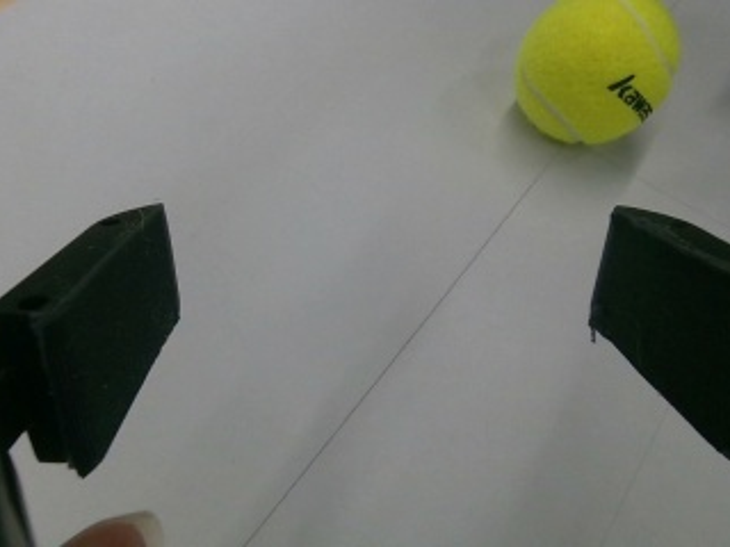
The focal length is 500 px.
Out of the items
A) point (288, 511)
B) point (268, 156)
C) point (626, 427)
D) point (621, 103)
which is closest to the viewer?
point (288, 511)

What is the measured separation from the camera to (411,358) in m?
0.189

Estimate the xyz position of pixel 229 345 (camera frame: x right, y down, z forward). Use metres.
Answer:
(-0.052, 0.027, 0.186)

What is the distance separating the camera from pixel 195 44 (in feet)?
0.883

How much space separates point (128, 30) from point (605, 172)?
26.7 centimetres

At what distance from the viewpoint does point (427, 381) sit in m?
0.185

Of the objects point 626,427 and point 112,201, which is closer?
point 626,427

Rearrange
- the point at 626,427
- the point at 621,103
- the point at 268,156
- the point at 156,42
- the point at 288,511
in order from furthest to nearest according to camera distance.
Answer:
the point at 156,42
the point at 268,156
the point at 621,103
the point at 626,427
the point at 288,511

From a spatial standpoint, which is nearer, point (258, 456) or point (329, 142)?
point (258, 456)

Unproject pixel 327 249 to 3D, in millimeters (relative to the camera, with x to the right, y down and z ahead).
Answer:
(-16, -10, 210)

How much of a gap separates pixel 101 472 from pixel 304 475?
0.222ft

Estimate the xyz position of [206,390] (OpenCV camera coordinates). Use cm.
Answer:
(-5.7, 4.2, 17.7)

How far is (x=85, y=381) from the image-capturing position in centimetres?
6.8

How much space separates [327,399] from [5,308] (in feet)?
0.420

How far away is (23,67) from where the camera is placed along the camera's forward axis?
0.841ft

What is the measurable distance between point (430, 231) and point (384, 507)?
112 mm

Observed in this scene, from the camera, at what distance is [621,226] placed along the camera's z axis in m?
0.090

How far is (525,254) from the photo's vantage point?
0.215 meters

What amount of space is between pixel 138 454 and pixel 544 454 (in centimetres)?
14.0

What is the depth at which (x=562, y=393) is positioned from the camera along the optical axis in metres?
0.186

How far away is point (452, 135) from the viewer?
9.67 inches

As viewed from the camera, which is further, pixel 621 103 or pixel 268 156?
pixel 268 156

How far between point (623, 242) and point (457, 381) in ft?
0.353
